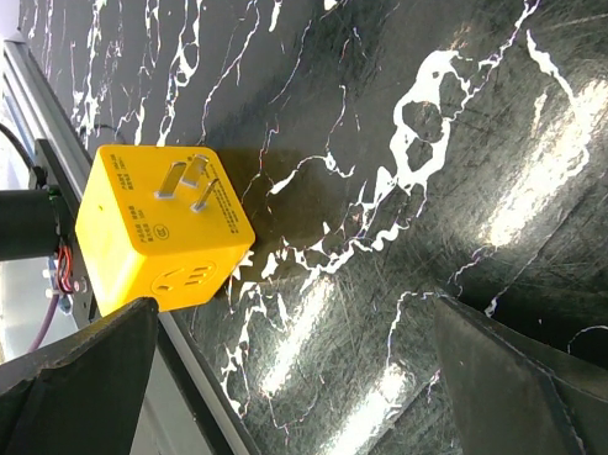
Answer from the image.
Is the yellow cube beyond where the jaws end up after a 11 centimeters advance along their pointing direction?
(a) Yes (b) No
Answer:
b
How far do the fingertips need to slide left or right to match up with the yellow cube?
(a) 5.4 centimeters left (b) 5.4 centimeters right
Answer:
a
